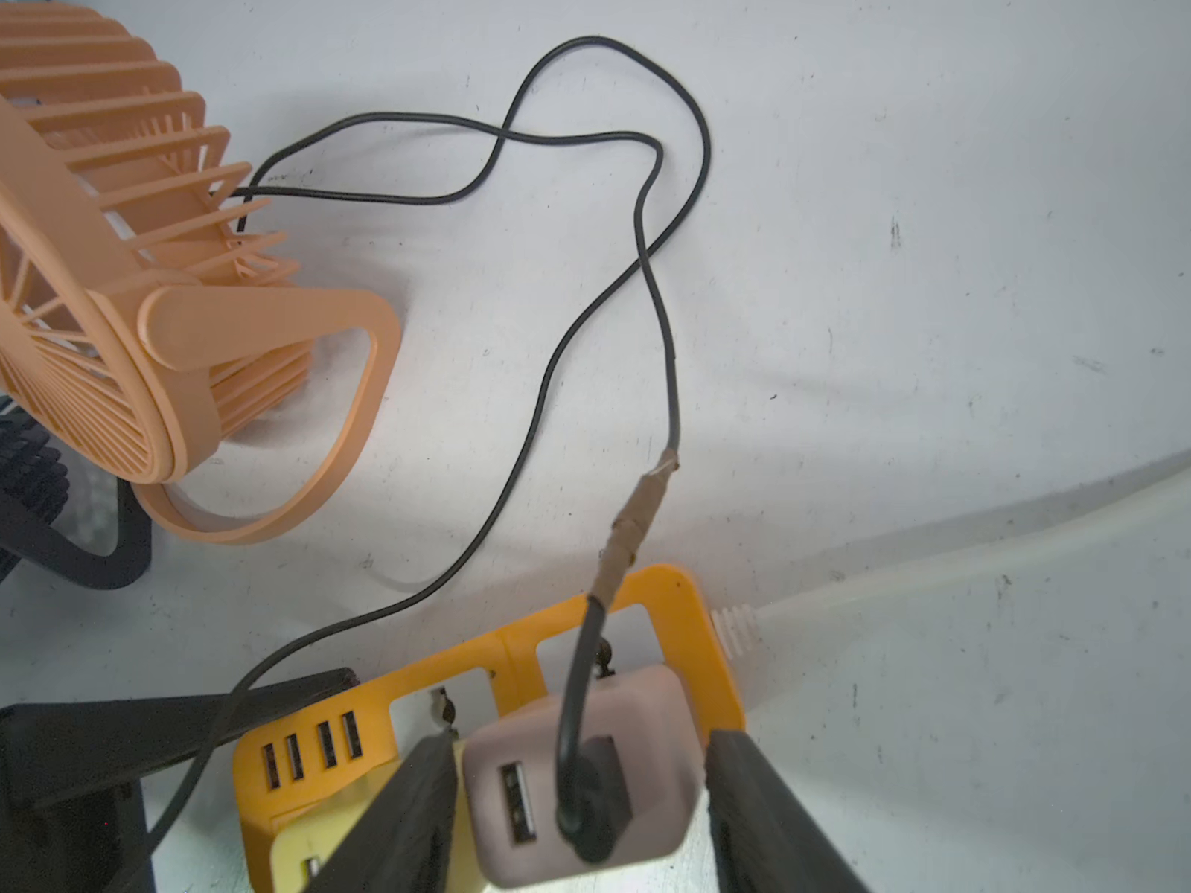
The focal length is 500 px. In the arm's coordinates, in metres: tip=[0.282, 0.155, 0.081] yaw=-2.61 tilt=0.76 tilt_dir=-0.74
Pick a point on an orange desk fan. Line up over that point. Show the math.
Orange desk fan: at (30, 254)
Spot straight below the gripper: (566, 752)
Gap right in the picture ≈ -0.117 m
Gap up in the picture ≈ 0.097 m
Picture right, in the arm's axes = (cos(yaw), sin(yaw)) = (cos(-2.61), sin(-2.61)) = (-0.862, -0.507)
Picture up, in the arm's axes = (-sin(yaw), cos(yaw)) = (0.507, -0.862)
Move = gap right × picture right + gap up × picture up = -0.117 × (-0.862, -0.507) + 0.097 × (0.507, -0.862) = (0.150, -0.024) m
New position = tip + move = (0.282, 0.155) + (0.150, -0.024) = (0.432, 0.131) m
Length of the move = √(0.150² + (-0.024)²) = 0.152 m
Lined up already (within 0.02 m)? 0.152 ≥ 0.02, so no
